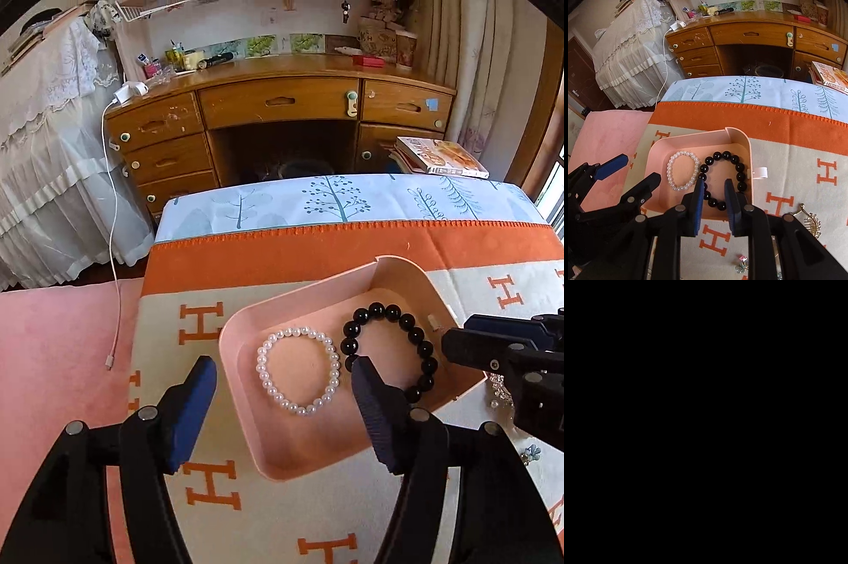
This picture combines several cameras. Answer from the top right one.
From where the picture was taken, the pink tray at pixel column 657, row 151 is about 24 cm away.
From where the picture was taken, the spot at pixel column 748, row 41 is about 59 cm away.
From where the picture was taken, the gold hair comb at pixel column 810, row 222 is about 13 cm away.
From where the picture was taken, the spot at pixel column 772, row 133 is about 22 cm away.
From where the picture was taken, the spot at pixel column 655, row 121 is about 33 cm away.
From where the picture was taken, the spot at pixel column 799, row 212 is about 14 cm away.
